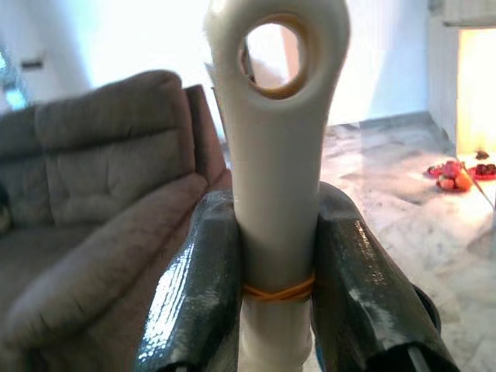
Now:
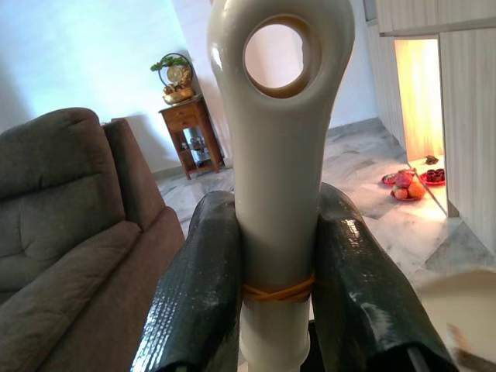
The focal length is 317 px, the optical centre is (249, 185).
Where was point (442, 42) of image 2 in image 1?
out of view
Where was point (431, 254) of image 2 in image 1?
[473, 240]
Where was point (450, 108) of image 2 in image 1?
out of view
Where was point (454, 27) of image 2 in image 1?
out of view
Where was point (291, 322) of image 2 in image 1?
on the gripper
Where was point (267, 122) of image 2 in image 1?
on the gripper
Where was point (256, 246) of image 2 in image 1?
on the gripper
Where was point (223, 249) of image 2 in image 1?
on the gripper
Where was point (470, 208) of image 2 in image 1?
out of view
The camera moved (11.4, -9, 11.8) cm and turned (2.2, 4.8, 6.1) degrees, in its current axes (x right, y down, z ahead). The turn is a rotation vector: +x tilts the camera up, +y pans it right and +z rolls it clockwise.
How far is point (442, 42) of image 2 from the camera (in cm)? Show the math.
Same point in image 1: out of view, so can't triangulate
Depth ≈ 118.4 cm
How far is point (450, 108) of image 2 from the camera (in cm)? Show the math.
Same point in image 1: out of view, so can't triangulate
Depth ≈ 121.0 cm
